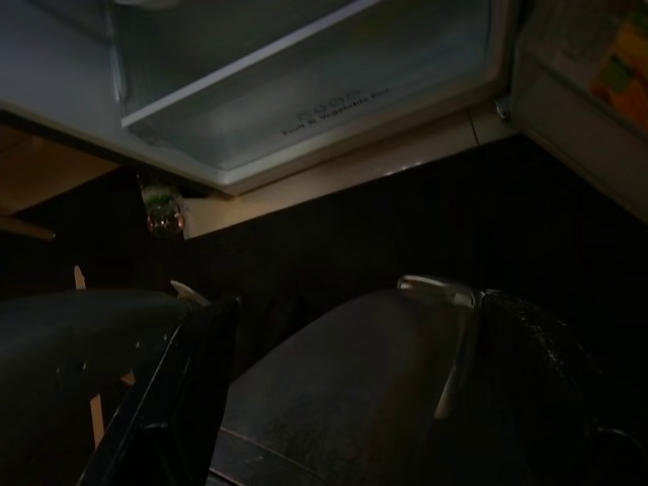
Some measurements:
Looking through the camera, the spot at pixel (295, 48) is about 41.8 centimeters away.
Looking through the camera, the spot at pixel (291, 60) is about 43.6 centimeters away.
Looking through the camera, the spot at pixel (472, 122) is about 63.6 centimeters away.
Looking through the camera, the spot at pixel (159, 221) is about 79.4 centimeters away.
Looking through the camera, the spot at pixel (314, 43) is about 41.7 centimeters away.
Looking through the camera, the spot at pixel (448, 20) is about 44.8 centimeters away.
